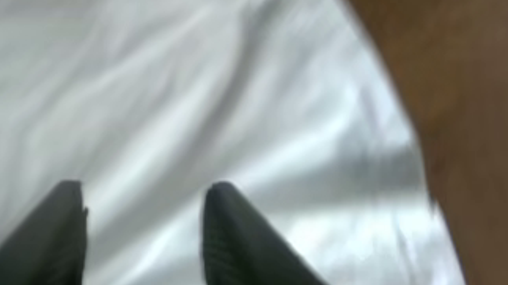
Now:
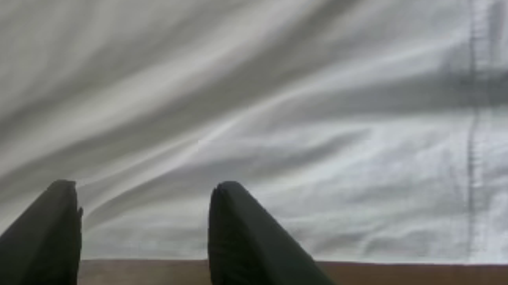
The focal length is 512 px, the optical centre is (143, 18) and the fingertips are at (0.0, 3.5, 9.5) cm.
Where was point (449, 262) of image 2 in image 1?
out of view
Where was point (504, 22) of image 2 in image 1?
[377, 104]
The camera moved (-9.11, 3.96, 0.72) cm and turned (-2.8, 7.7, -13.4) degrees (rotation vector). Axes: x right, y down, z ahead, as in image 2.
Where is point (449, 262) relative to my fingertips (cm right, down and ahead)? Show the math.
In image 1: out of view, so can't triangulate
Depth ≈ 24.6 cm
Right of the camera ≈ 14.9 cm
Down from the camera ≈ 11.9 cm
From the fingertips = (right, down, depth) − fingertips = (14.9, 11.9, 24.6) − (0.0, 3.5, 9.5) = (14.9, 8.4, 15.1) cm
Between the fingers? no
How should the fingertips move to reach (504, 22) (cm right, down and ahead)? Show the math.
In image 1: (377, 104)
Lens distortion: small
Corrected for the turn = (377, 104) rotated by (2.8, -7.7, 13.4) degrees = (276, 116)
Shift in x = 276 − 504 = -228 px
Pixels from centre = 276 − 143 = 133 px
Depth = (focal length × move right − pixels from centre × move ahead) ÷ shift = (512 × (-9.11) − 133 × 0.72) ÷ (-228) = (-4664.32 − 95.76) ÷ (-228) = -4760.08 ÷ (-228) = 20.9 cm
Right of the camera ≈ 14.9 cm
Down from the camera ≈ 0.2 cm
From the fingertips = (right, down, depth) − fingertips = (14.9, 0.2, 20.9) − (0.0, 3.5, 9.5) = (14.9, -3.3, 11.4) cm
Between the fingers? no
